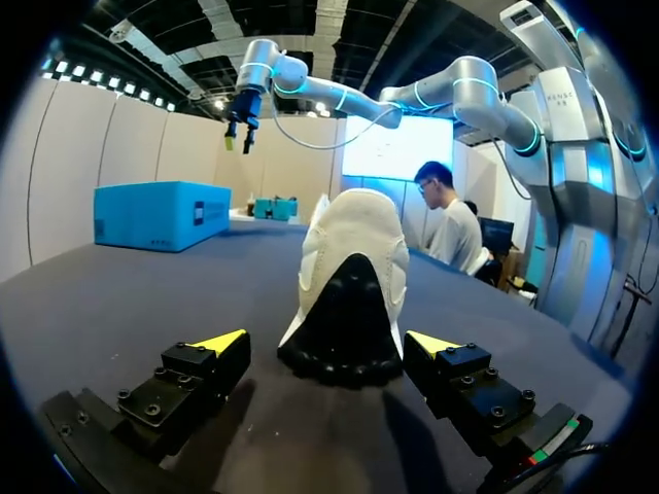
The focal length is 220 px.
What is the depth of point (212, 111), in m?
3.963
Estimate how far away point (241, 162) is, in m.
2.330
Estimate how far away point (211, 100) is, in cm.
377.8
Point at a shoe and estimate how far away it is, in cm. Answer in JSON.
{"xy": [342, 339], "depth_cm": 12.0}
